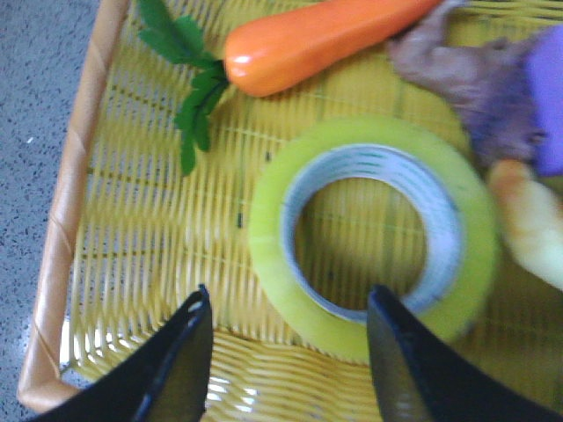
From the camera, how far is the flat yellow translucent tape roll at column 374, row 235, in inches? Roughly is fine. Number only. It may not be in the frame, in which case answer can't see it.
10

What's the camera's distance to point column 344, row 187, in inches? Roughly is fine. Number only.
10

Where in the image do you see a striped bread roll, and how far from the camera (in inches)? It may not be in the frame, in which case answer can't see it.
can't see it

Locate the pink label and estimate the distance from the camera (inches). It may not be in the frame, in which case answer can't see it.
can't see it

